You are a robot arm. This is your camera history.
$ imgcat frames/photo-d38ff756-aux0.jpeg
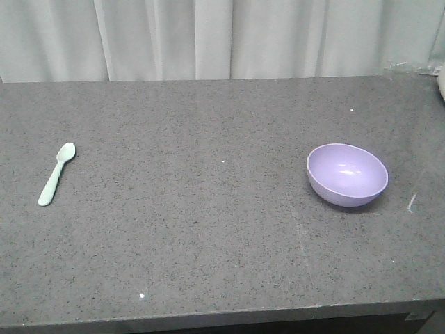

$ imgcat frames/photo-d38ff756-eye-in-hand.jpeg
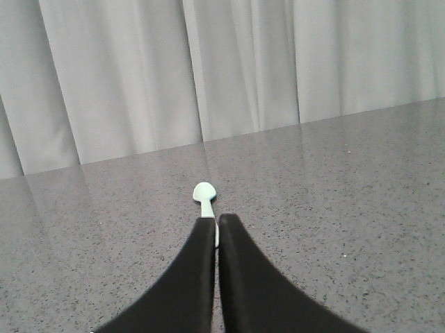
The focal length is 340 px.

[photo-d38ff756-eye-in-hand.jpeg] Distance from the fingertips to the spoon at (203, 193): 35.6 cm.
